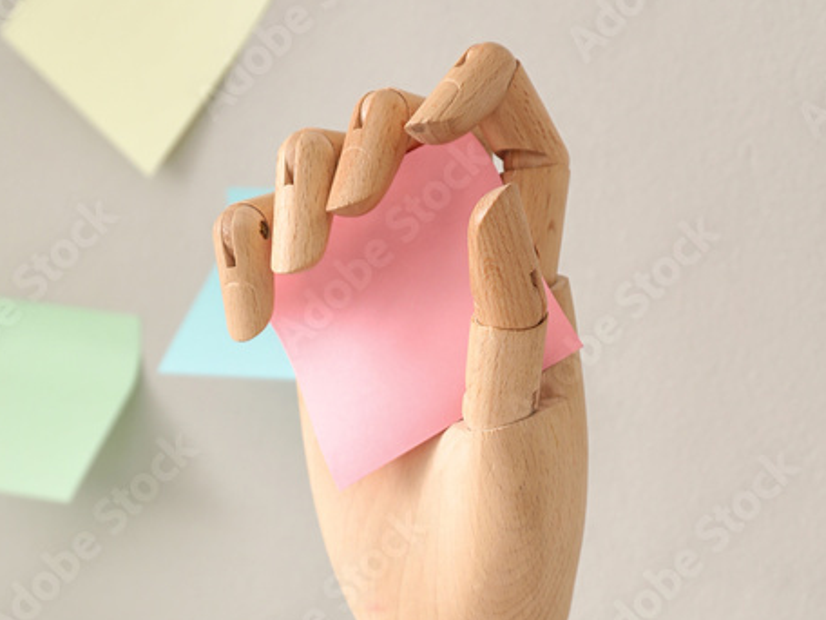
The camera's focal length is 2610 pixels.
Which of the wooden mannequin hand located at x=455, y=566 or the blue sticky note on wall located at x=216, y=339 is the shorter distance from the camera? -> wooden mannequin hand
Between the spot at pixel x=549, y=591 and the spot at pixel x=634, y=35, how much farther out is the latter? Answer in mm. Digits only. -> 109
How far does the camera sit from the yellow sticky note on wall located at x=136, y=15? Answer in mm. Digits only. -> 896
